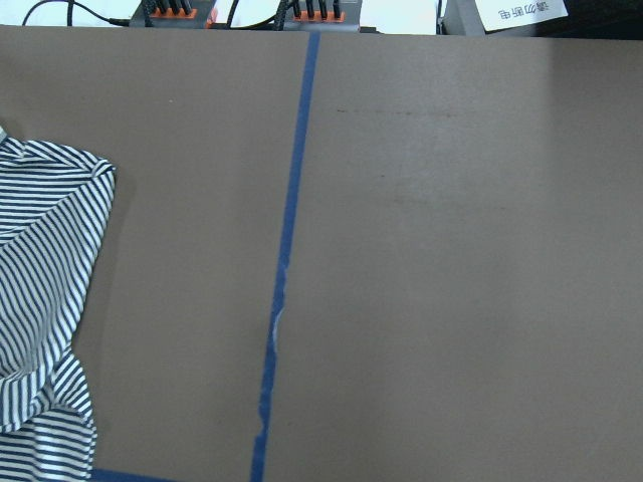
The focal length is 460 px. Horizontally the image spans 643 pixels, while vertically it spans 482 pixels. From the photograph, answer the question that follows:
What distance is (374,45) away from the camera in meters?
0.42

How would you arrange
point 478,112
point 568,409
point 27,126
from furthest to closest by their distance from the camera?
point 27,126, point 478,112, point 568,409

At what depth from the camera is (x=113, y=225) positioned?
1.356ft

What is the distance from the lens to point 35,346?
1.292 ft

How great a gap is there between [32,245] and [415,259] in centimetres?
34.0

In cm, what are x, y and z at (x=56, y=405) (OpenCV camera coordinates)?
(-21.8, 13.6, 38.0)

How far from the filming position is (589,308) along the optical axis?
355mm

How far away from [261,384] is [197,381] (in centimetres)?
5.3

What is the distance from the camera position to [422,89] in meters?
0.41

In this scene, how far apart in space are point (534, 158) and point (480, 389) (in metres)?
0.19

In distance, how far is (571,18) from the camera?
441 millimetres

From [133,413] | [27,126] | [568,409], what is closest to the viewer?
[568,409]

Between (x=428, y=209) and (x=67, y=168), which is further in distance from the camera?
(x=67, y=168)

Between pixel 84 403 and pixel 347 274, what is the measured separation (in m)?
0.24

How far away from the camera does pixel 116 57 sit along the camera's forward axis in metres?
0.45

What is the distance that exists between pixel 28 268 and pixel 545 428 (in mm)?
446

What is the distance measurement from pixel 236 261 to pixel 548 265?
0.825ft

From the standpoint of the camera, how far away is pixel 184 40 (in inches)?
17.60

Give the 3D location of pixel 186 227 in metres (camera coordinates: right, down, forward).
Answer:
(-0.119, -0.010, 0.405)

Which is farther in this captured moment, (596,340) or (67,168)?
(67,168)

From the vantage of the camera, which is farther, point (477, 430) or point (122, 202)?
point (122, 202)

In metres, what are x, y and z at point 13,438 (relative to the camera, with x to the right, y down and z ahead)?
(-0.252, 0.162, 0.377)

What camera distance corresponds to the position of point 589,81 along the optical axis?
0.40 m
